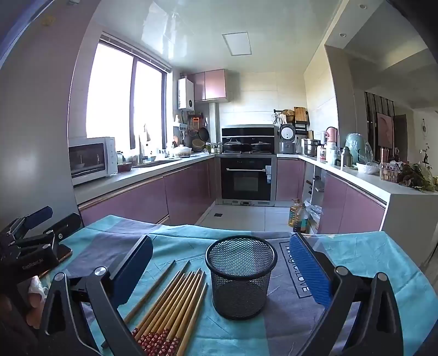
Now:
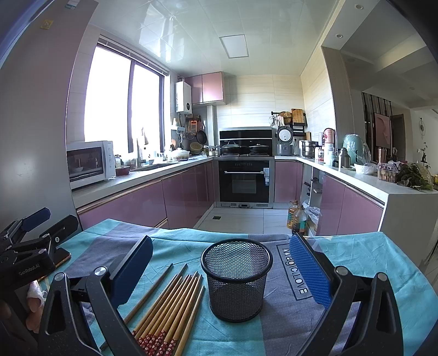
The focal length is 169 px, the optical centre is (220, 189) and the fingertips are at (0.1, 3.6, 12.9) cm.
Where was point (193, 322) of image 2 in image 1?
[195, 320]
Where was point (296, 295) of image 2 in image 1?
[299, 293]
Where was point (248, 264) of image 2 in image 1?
[252, 262]
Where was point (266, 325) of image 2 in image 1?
[269, 323]
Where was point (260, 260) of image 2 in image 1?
[264, 257]
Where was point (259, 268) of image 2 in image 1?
[263, 265]
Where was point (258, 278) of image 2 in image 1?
[262, 275]
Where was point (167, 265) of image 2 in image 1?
[169, 262]
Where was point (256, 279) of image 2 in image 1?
[260, 277]
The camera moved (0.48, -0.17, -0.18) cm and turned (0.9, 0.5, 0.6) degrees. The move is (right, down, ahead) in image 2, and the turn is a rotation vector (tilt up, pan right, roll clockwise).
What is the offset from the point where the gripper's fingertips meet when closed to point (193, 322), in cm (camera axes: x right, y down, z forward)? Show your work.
In image 1: (195, 320)
Lens distortion: too large to triangulate
Estimated depth ≈ 18.1 cm
Right of the camera ≈ -3.9 cm
Down from the camera ≈ 18.7 cm
From the fingertips = (right, down, depth) − fingertips = (-3.9, 18.7, 18.1) − (0.1, 3.6, 12.9) = (-4.0, 15.1, 5.2) cm
Would closing now pinch that exact spot? no
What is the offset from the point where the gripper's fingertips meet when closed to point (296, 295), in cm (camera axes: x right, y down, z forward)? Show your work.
In image 1: (299, 293)
Lens distortion: too large to triangulate
Estimated depth ≈ 21.4 cm
Right of the camera ≈ 12.3 cm
Down from the camera ≈ 17.1 cm
From the fingertips = (right, down, depth) − fingertips = (12.3, 17.1, 21.4) − (0.1, 3.6, 12.9) = (12.2, 13.5, 8.5) cm
Would closing now pinch that exact spot? no
